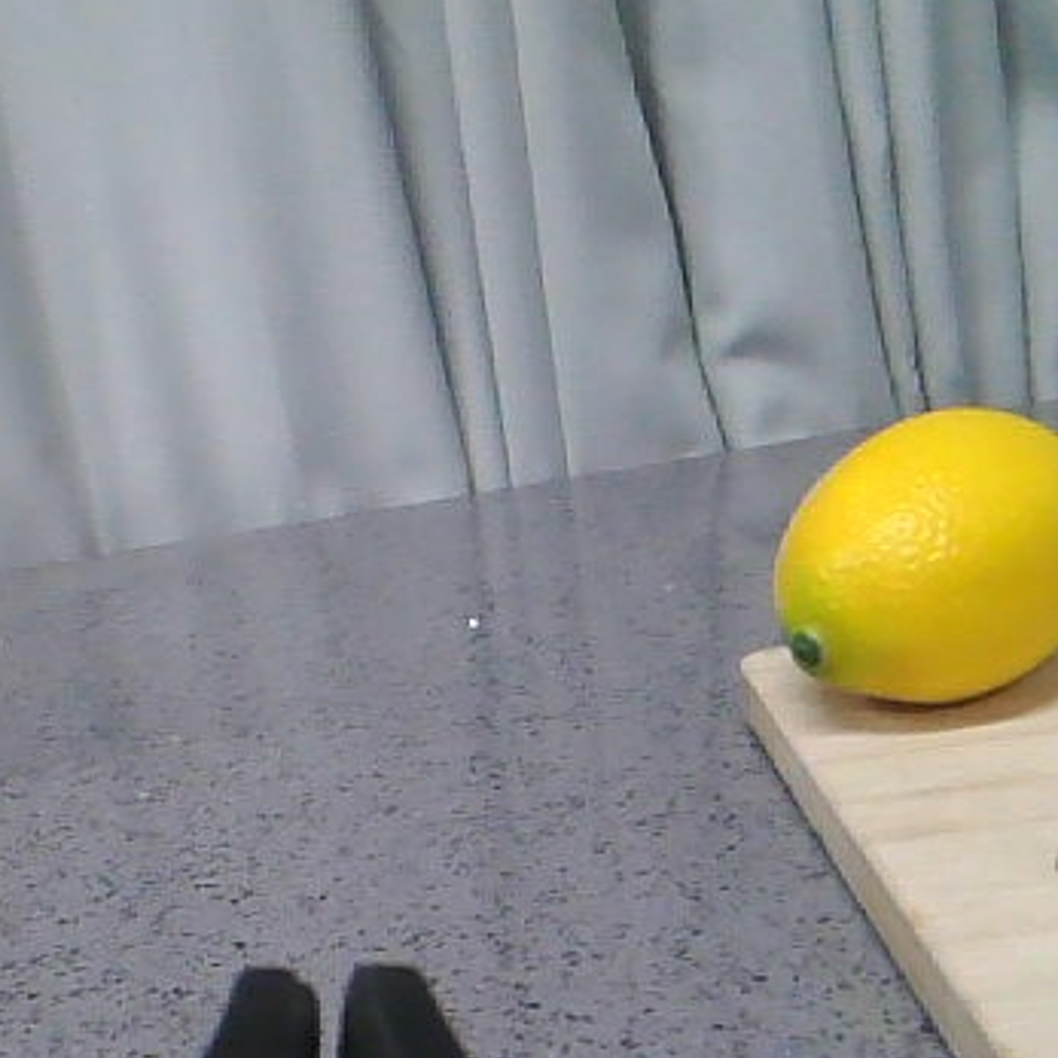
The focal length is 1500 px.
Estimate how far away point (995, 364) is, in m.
0.72
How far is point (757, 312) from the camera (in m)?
0.70
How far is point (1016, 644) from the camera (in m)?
0.34
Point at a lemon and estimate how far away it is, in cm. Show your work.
Pixel: (949, 553)
Edge pixels: (945, 410), (945, 699)
Apparent size = 699 - 410 = 289 px
True size ≈ 6.9 cm
Distance = focal length × true size / apparent size = 1500 × 6.9 / 289 = 35.8 cm
